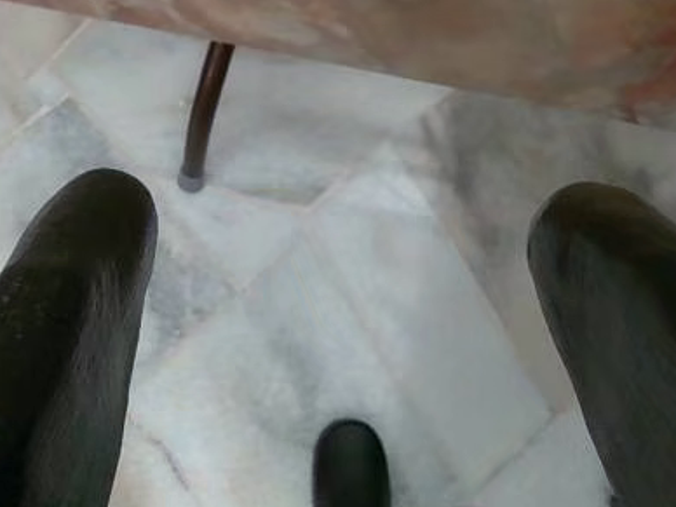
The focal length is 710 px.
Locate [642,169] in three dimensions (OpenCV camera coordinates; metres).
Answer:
(0.321, -0.089, 0.753)

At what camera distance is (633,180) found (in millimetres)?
750

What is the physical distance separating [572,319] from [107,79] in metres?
0.69

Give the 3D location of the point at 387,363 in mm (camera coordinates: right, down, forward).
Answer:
(47, 105, 688)

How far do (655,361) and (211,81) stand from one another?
1.742 ft

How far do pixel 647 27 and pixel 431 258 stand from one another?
35.2 centimetres

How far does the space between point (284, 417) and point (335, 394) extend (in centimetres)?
5.2

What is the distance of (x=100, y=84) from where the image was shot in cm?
69.6

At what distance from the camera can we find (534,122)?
744mm

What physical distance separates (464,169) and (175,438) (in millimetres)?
386

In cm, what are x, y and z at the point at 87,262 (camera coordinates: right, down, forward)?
(-2.8, 0.1, 7.6)

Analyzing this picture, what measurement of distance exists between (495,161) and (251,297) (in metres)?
0.29

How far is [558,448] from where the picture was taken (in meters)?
0.69

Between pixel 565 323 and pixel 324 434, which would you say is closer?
pixel 565 323

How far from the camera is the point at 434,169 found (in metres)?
0.72

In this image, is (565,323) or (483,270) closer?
(565,323)

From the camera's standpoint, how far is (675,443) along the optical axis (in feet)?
0.24

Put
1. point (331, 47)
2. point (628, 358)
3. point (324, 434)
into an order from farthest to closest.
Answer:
point (324, 434), point (331, 47), point (628, 358)

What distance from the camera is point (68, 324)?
6.7 centimetres

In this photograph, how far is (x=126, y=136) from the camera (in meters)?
0.69

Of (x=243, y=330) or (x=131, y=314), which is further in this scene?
(x=243, y=330)

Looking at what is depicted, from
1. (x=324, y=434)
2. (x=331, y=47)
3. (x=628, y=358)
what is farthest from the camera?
(x=324, y=434)

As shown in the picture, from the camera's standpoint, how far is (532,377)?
703mm
